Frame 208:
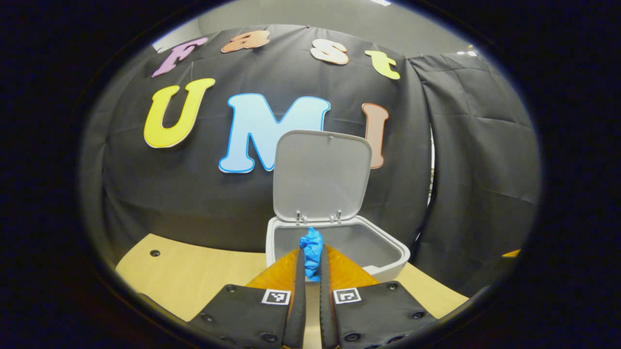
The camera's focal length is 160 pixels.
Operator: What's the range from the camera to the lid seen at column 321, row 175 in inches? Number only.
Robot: 12.7
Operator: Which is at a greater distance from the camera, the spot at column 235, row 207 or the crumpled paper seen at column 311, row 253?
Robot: spot at column 235, row 207
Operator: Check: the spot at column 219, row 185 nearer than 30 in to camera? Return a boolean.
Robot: True
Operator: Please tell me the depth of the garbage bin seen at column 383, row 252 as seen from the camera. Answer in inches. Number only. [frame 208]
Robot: 9.1
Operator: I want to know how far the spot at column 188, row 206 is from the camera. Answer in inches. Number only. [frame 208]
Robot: 18.4
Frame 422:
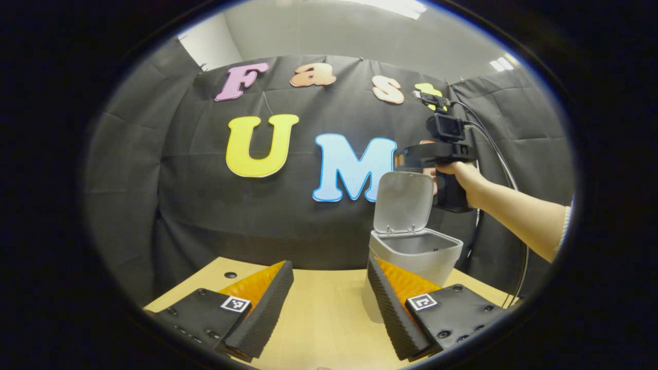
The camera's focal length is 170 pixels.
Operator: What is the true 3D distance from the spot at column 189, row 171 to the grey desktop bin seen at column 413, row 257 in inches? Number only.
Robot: 41.2
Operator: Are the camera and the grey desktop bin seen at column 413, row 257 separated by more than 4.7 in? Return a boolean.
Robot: True
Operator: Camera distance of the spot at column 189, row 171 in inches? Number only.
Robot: 26.2
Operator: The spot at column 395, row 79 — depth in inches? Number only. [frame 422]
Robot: 29.8
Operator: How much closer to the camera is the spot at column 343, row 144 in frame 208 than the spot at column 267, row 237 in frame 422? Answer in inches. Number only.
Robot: 15.3
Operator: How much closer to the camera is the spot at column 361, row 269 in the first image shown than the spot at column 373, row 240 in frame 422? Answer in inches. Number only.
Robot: 14.4
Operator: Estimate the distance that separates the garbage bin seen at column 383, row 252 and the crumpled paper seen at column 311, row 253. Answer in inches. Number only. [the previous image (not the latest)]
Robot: 7.4
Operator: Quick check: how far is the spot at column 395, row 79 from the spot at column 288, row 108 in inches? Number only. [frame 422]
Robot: 28.3
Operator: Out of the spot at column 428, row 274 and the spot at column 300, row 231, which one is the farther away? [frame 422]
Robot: spot at column 300, row 231
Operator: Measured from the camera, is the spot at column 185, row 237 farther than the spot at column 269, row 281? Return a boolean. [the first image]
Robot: True
